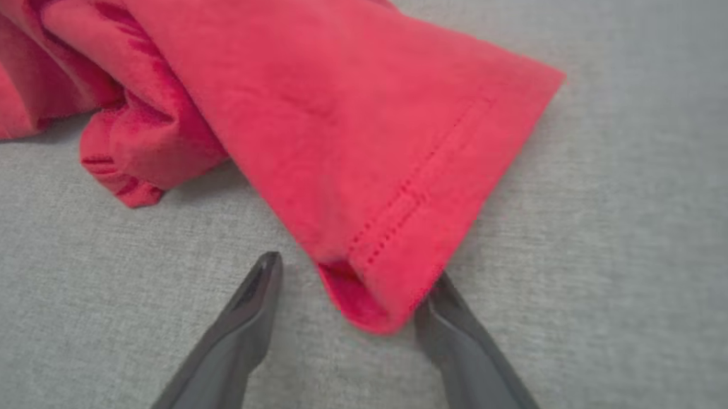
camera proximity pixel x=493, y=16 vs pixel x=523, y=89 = Pixel x=523, y=89
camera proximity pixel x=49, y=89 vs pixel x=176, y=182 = Pixel x=176, y=182
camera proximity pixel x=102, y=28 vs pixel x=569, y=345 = Pixel x=569, y=345
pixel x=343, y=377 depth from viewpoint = 0.08 m
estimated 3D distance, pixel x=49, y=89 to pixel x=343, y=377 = 0.18 m
